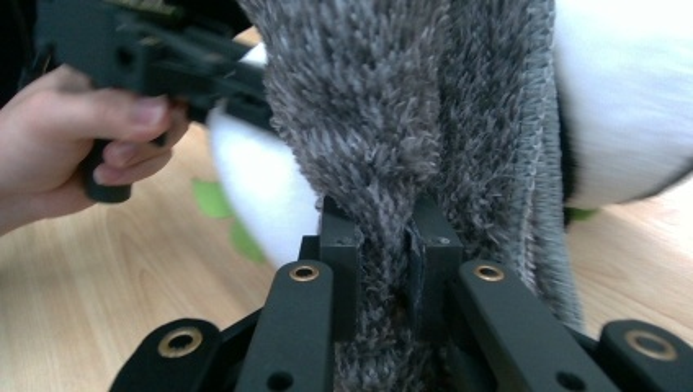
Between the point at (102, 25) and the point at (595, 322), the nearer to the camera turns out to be the point at (102, 25).
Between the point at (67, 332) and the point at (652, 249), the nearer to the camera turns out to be the point at (652, 249).
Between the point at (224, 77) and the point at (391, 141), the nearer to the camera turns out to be the point at (391, 141).
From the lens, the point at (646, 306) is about 20 centimeters away.
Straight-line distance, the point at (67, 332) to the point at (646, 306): 37 centimeters.
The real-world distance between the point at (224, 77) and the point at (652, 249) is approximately 26 centimeters.
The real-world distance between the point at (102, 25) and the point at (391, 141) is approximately 12 centimeters.
